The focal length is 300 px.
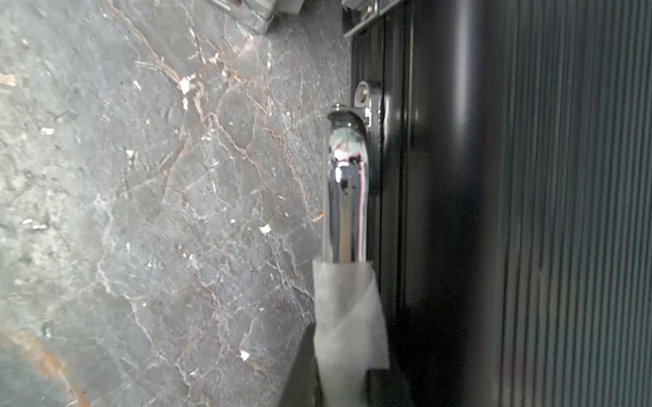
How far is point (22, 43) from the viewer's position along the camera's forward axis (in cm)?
10.2

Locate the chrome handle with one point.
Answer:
[346, 185]

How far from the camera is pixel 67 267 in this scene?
11.6 centimetres

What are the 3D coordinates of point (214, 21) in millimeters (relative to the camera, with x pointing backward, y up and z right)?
(-119, 69, -45)

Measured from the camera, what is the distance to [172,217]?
12.4 cm

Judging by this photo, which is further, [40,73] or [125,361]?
[125,361]

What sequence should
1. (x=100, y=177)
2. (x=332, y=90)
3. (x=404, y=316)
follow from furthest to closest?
1. (x=332, y=90)
2. (x=100, y=177)
3. (x=404, y=316)

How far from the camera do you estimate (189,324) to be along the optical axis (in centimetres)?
13.2

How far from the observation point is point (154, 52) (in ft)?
0.37

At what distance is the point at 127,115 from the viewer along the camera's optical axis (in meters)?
0.11

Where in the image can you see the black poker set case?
[612,194]

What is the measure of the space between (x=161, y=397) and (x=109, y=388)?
1.9 cm

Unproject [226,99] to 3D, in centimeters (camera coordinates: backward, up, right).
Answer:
(-12.4, 4.1, -4.1)

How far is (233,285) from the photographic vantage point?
13.6cm

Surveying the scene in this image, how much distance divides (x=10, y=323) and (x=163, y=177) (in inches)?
2.69

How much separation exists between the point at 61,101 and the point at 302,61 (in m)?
0.09

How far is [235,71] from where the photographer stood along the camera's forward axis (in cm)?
12.3

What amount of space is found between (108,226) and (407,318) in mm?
113

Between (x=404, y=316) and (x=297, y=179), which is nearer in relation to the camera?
(x=404, y=316)
